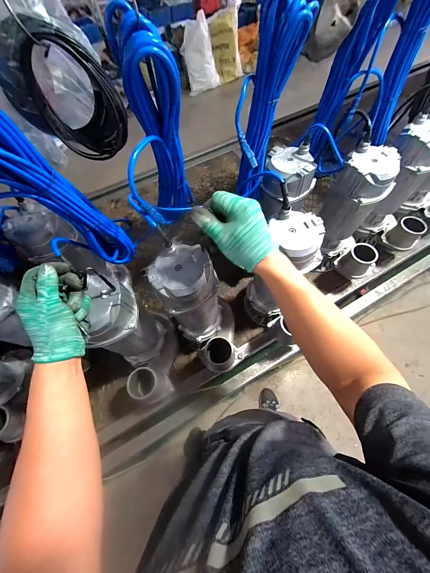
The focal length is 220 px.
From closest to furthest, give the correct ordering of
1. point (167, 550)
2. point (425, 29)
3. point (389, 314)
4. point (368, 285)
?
1. point (167, 550)
2. point (425, 29)
3. point (368, 285)
4. point (389, 314)

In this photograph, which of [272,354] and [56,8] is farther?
[272,354]

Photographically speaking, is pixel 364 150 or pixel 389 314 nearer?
pixel 364 150

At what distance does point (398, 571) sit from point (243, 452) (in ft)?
0.706

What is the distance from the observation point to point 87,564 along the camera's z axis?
248mm

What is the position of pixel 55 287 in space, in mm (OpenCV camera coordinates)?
(-229, 2, 314)

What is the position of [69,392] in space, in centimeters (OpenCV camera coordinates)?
(-20.4, 14.9, 30.8)

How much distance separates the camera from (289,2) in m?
0.304

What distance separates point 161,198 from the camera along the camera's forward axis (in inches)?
19.91

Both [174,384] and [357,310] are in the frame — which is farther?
[357,310]

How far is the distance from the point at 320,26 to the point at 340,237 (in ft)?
1.601

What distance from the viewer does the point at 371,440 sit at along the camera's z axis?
0.247 metres

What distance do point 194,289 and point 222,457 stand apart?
0.930ft

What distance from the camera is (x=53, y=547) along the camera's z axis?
238 mm

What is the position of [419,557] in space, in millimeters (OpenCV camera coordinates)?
(141, 186, 150)

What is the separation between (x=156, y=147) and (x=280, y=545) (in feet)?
1.743

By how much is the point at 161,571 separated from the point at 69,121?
1.785 feet

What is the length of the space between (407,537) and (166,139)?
1.776 ft

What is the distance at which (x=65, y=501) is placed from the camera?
0.257m

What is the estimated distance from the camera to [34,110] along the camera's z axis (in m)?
0.283

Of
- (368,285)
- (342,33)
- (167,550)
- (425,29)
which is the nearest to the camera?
(167,550)

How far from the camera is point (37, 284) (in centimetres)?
30.9

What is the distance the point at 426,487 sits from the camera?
0.604 ft
